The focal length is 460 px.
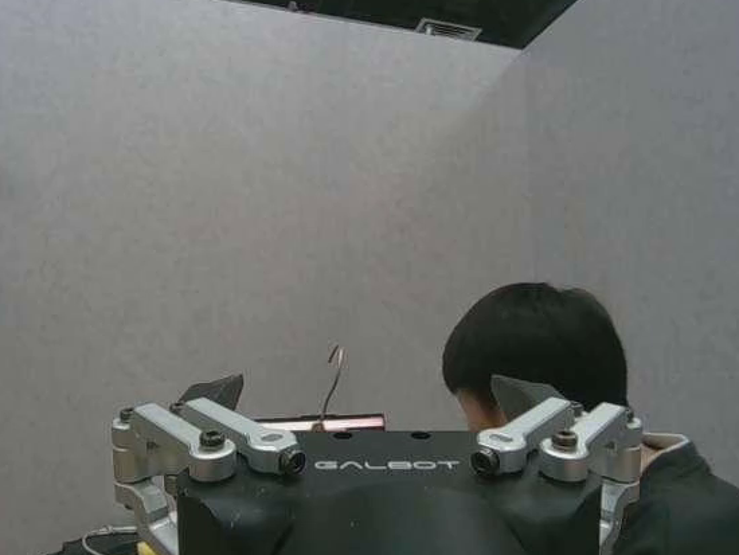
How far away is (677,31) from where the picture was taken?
87.2 centimetres

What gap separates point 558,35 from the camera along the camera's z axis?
1.114 metres

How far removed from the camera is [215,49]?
44.50 inches

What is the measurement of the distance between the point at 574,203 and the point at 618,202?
0.362 ft

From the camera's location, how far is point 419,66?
4.134 feet

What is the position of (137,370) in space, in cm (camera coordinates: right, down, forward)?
(-53.6, 21.3, 106.3)

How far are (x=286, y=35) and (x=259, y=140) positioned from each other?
0.291m

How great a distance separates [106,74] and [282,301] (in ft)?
2.323

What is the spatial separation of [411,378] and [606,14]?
0.957 metres

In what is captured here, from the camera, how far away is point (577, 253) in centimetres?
109.7

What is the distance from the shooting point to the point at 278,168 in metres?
1.175

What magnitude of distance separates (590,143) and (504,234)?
328mm

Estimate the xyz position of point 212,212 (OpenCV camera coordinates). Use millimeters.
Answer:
(-390, -162, 1131)

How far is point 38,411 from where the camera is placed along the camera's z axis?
99.4cm

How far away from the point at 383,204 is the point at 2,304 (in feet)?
3.010

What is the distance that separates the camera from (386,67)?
1.236 m

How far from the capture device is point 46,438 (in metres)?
0.996

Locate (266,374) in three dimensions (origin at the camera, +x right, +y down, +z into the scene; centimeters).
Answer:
(-25.2, 23.4, 114.3)
